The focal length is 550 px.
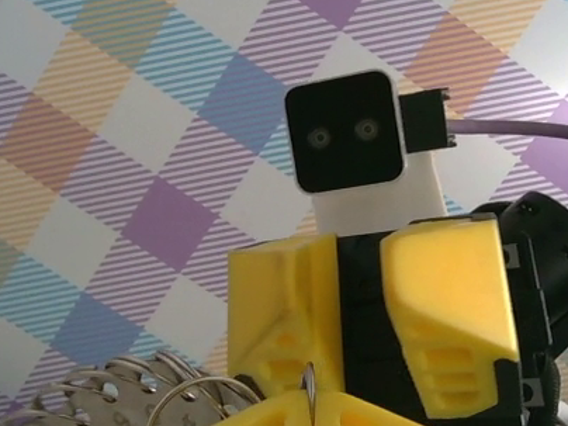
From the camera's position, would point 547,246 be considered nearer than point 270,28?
Yes

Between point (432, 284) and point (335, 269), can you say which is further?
point (335, 269)

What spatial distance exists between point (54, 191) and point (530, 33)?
0.601m

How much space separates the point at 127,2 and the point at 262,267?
1.981 ft

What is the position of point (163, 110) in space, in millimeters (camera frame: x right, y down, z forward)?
(-143, -122, 665)

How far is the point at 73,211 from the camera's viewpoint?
0.688 meters

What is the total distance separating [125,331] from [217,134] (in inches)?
10.86

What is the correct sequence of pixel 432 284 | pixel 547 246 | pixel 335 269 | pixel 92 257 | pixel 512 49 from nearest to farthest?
1. pixel 432 284
2. pixel 335 269
3. pixel 547 246
4. pixel 512 49
5. pixel 92 257

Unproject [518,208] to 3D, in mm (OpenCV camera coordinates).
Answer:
(113, -2, 261)

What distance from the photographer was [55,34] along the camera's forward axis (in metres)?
0.654

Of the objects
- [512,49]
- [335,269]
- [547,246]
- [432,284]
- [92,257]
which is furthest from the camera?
[92,257]

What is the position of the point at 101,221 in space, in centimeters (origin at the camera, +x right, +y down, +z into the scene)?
(-22.3, 1.0, 68.9)

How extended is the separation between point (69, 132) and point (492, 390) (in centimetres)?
63.8

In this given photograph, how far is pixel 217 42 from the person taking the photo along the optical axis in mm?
649

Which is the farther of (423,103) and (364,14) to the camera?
(364,14)

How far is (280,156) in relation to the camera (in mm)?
669

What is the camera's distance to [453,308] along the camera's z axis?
11.6 cm

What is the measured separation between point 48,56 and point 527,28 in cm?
56.3

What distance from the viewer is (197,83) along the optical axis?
0.658m

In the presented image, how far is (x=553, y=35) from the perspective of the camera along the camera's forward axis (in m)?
0.631

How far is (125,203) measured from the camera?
0.684 meters

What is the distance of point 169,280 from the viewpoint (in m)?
0.698

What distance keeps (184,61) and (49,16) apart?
0.537 feet
